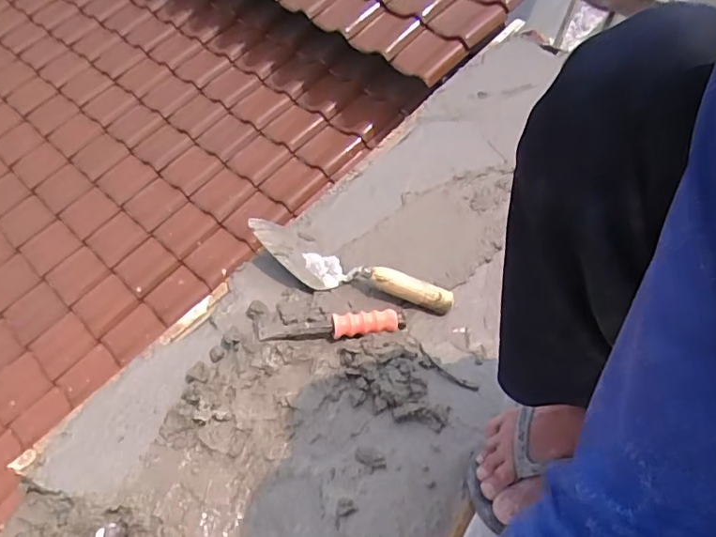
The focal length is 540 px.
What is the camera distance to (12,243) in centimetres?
250.3

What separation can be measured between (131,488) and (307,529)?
0.660 feet

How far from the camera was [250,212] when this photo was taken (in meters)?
2.445

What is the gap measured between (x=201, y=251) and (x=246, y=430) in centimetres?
193.8

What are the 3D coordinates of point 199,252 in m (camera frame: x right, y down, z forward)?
(-0.736, -0.076, 2.471)

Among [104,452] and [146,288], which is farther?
[146,288]

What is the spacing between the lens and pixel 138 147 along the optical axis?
2.639 metres

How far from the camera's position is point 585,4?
5.539 ft

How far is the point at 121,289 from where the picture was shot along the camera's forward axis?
240.3 centimetres

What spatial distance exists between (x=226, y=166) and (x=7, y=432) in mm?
1474

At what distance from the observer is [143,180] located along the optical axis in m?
2.571

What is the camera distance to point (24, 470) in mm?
591

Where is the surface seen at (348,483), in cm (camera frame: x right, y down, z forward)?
(-1.1, 24.9, 61.9)

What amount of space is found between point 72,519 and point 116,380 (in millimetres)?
160

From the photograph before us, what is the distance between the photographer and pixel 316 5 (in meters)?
2.672

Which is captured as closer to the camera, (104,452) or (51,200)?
(104,452)

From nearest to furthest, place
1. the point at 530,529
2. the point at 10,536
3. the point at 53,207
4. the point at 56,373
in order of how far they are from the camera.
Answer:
the point at 530,529
the point at 10,536
the point at 56,373
the point at 53,207

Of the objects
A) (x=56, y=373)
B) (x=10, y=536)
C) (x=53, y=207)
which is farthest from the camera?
(x=53, y=207)

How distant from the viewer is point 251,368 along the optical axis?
0.692 meters

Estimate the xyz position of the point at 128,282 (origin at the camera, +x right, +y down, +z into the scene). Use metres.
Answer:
(-1.049, 0.062, 2.423)

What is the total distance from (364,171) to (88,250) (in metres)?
1.984

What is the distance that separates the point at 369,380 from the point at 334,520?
17.1 cm

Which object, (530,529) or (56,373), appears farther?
(56,373)
